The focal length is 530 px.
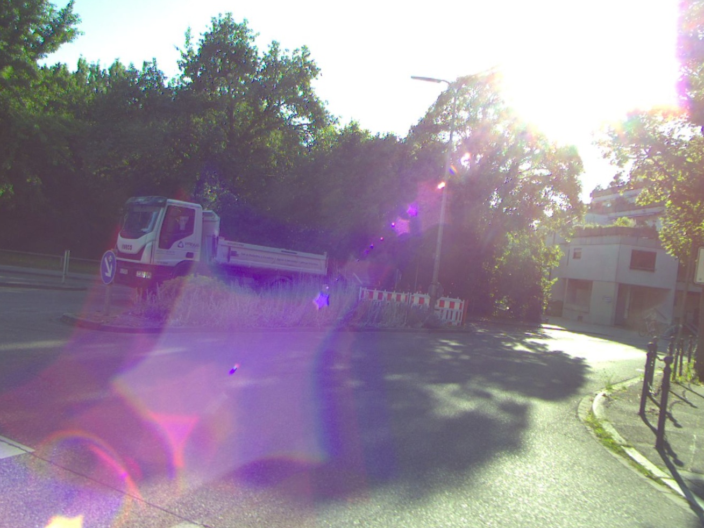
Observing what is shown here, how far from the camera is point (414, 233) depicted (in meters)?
26.3

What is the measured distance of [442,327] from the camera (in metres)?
17.9

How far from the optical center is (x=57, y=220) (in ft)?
102

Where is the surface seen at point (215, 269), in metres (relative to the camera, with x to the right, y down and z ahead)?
(-3.89, 0.15, 15.03)

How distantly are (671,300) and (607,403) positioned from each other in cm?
3702

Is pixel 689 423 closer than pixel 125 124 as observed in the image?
Yes

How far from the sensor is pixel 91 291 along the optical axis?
1711 cm

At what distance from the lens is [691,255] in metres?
14.0

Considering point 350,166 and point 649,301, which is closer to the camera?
point 350,166

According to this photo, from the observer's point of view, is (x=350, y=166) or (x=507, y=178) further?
(x=507, y=178)

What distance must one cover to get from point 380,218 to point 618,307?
25.6 m

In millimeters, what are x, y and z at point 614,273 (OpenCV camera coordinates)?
(19503, 723, 39701)

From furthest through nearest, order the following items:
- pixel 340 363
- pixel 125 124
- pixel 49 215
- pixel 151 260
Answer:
pixel 49 215 > pixel 125 124 > pixel 151 260 > pixel 340 363

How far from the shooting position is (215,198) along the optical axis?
997 inches

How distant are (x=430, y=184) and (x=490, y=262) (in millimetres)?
7603

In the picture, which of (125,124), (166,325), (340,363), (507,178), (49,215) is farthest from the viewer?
(49,215)

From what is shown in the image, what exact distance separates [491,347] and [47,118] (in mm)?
22854

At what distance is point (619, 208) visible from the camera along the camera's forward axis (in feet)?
156

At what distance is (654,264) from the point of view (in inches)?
1565

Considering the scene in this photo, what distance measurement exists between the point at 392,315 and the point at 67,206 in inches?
932

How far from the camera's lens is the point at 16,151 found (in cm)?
2689

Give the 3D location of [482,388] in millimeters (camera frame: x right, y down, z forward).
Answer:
(2138, 1963, 8701)

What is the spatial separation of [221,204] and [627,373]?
18490 mm
